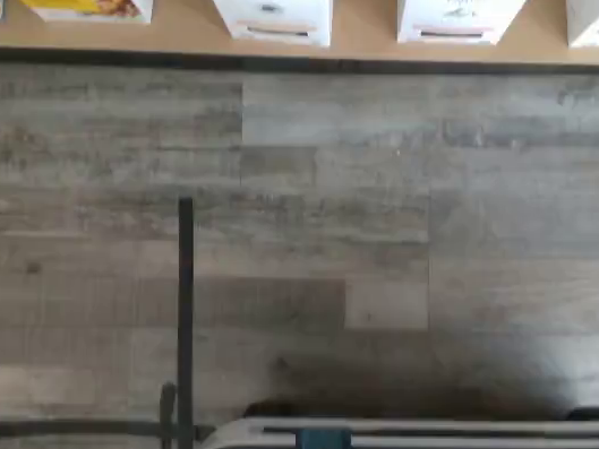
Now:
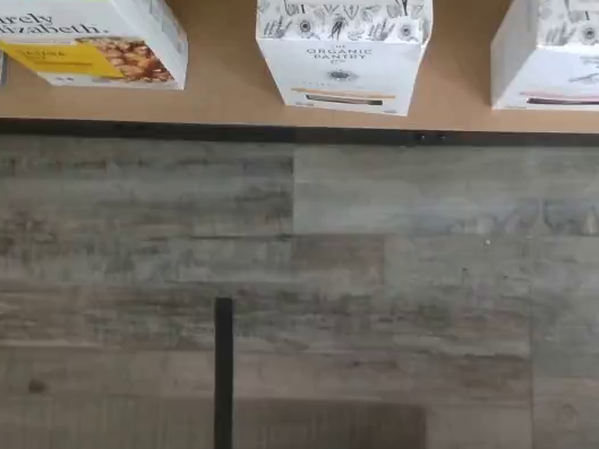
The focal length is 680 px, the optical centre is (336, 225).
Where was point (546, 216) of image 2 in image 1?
[444, 132]
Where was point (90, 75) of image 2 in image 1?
[74, 10]
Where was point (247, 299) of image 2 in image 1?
[204, 198]
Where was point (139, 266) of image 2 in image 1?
[116, 171]
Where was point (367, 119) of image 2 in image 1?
[297, 49]
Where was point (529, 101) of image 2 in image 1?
[421, 34]
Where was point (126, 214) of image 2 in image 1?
[104, 129]
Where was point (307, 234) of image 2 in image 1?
[253, 146]
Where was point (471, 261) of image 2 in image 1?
[384, 168]
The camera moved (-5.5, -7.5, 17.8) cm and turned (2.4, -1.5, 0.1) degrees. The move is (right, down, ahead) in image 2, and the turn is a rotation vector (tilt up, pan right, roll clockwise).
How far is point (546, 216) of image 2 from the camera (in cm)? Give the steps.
Same point in image 1: (444, 132)
Lens distortion: small
With the camera's turn undone = (444, 132) rotated by (-2.4, 1.5, -0.1) degrees = (462, 160)
Parallax in x = 462 - 546 = -84 px
Pixels from centre = 462 - 336 = 126 px
Depth = (focal length * move right - pixels from centre * move ahead) / parallax = (680 * (-5.5) - 126 * 17.8) / (-84) = (-3740 - 2242.8) / (-84) = -5982.8 / (-84) = 71.2 cm
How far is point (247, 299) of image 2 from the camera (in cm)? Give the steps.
Same point in image 1: (204, 198)
Lens distortion: small
With the camera's turn undone = (204, 198) rotated by (-2.4, 1.5, -0.1) degrees = (222, 227)
Parallax in y = 227 - 299 = -72 px
Pixels from centre = 227 - 225 = 2 px
Depth = (focal length * move down - pixels from centre * move ahead) / parallax = (680 * (-7.5) - 2 * 17.8) / (-72) = (-5100 - 35.6) / (-72) = -5135.6 / (-72) = 71.3 cm
